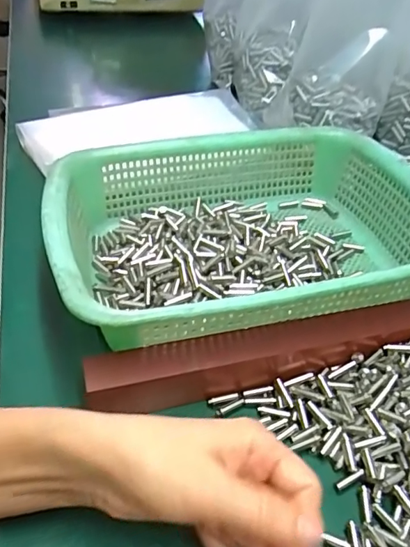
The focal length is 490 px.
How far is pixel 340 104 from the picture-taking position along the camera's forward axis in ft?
1.746

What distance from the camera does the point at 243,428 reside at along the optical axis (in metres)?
0.242

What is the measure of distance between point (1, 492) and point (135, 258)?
20.0 centimetres

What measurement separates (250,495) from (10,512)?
12.9cm

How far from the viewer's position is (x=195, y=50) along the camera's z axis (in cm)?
102.4

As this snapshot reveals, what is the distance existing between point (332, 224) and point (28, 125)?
0.348m

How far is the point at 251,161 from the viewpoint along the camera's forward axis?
18.77 inches

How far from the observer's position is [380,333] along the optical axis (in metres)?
0.342

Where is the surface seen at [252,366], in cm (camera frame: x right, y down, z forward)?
(3.3, 6.5, 34.5)

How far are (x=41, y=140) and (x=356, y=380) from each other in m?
0.436

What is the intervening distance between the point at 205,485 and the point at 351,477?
11.9 cm

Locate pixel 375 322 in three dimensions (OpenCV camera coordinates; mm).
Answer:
(121, 35, 346)

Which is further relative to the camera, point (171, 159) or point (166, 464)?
point (171, 159)

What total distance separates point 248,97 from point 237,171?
8.82 inches

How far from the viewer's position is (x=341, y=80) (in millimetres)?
556

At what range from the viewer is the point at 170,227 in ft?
1.423

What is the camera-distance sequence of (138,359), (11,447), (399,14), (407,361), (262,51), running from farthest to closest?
(262,51) → (399,14) → (407,361) → (138,359) → (11,447)

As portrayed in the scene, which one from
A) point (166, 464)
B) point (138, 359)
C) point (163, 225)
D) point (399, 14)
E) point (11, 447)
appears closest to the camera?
point (166, 464)

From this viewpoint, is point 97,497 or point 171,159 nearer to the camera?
point 97,497

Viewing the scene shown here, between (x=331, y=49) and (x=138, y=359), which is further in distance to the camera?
(x=331, y=49)

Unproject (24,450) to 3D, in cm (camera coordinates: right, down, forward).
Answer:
(-8.7, 8.5, 23.9)

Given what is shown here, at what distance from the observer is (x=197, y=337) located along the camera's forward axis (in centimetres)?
32.3

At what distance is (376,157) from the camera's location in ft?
1.455
